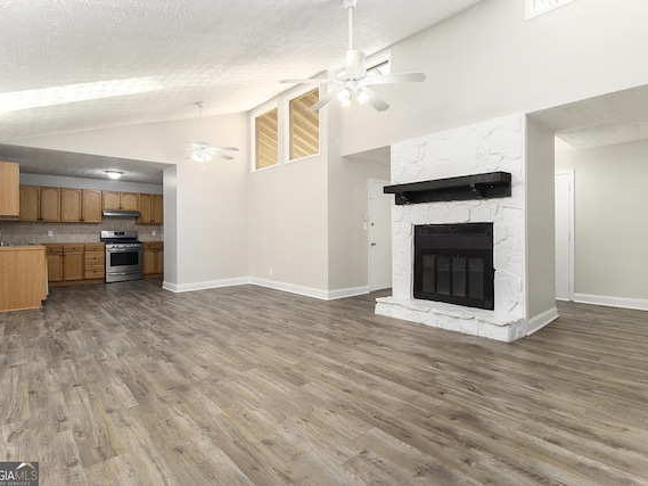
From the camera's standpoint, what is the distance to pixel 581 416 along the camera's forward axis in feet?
7.09

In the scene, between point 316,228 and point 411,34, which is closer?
point 411,34

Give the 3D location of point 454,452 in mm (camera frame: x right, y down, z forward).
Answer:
(676, 1080, 1820)

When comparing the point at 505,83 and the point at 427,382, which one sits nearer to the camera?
the point at 427,382

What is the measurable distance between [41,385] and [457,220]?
14.4 feet

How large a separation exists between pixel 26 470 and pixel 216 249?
595 cm

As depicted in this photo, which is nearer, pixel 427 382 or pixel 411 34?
pixel 427 382

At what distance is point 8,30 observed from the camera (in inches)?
93.7

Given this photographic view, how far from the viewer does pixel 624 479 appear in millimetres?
1593

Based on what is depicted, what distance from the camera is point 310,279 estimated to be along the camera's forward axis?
21.0ft

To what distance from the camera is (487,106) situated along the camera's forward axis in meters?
4.16

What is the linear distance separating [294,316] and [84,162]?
5157 millimetres

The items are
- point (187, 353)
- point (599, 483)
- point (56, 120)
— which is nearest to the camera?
point (599, 483)

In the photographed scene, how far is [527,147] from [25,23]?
177 inches

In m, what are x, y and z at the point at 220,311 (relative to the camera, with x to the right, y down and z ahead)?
(-1.52, 1.00, 5.24)

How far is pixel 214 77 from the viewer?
4.68m

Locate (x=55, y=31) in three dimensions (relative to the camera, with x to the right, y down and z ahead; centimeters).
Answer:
(-188, -148, 252)

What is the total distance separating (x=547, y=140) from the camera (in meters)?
4.39

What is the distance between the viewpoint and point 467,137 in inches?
170

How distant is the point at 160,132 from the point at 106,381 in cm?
527

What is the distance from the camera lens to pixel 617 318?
4644 mm

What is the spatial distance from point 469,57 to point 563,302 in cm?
415

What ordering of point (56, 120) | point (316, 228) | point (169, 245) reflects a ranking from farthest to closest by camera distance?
1. point (169, 245)
2. point (316, 228)
3. point (56, 120)
